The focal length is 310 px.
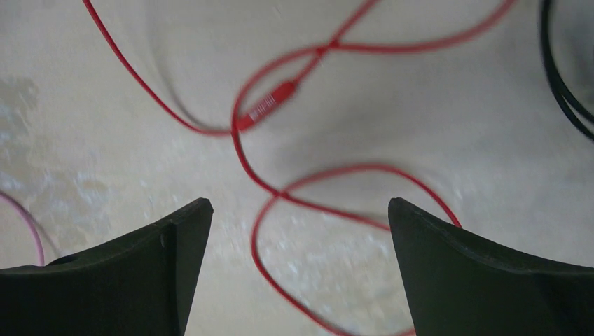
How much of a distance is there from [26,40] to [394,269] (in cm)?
28.7

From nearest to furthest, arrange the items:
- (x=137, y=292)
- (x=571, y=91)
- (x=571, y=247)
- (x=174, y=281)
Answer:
(x=137, y=292) < (x=174, y=281) < (x=571, y=91) < (x=571, y=247)

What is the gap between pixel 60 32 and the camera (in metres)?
0.193

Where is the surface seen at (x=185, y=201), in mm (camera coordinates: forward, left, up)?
(215, 83, -20)

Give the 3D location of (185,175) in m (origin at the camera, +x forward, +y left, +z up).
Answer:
(0.209, 0.081, -0.002)

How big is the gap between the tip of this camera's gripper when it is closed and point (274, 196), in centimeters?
5.5

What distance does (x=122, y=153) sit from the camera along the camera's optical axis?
0.696 ft

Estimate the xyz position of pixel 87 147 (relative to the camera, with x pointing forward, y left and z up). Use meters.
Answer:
(0.215, 0.154, 0.018)

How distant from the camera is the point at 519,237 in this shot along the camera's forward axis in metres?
0.182

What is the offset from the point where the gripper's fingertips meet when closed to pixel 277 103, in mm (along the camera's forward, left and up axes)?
(31, 14, 56)

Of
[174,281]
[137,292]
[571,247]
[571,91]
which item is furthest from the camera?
[571,247]

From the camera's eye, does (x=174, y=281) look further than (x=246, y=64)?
No

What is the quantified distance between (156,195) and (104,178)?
0.043 m

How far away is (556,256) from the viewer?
18.2 cm

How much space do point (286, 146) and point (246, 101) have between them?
3.7 centimetres

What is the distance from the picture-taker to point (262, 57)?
0.176 meters

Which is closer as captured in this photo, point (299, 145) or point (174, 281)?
point (174, 281)

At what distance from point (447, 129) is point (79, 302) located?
0.175m

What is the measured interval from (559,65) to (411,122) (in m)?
0.075

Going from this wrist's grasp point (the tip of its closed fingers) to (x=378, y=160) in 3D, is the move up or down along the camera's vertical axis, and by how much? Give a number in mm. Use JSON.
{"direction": "up", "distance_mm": 23}

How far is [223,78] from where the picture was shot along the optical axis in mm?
184

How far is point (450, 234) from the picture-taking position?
9.6 cm

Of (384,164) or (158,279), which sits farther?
(384,164)

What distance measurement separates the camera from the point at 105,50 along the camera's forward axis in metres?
0.191

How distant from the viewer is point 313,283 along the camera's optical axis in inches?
8.55

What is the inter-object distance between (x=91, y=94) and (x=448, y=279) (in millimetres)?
233

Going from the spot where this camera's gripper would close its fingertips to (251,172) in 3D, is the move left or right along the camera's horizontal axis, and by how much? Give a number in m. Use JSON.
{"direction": "left", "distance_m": 0.032}
